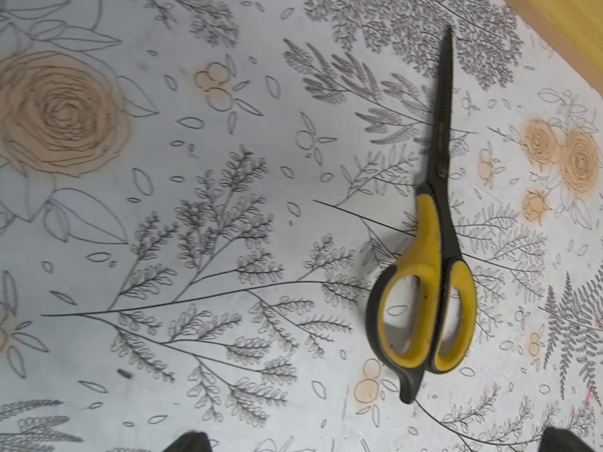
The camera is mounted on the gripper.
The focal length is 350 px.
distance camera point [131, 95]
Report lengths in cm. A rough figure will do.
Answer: 14 centimeters.
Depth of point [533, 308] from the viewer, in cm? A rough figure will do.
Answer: 20 centimeters.
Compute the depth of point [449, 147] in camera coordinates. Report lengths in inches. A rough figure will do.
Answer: 7 inches.
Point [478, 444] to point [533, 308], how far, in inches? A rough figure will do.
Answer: 3 inches.
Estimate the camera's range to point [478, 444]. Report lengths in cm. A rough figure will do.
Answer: 18 centimeters.
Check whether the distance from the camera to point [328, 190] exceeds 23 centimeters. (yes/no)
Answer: No.
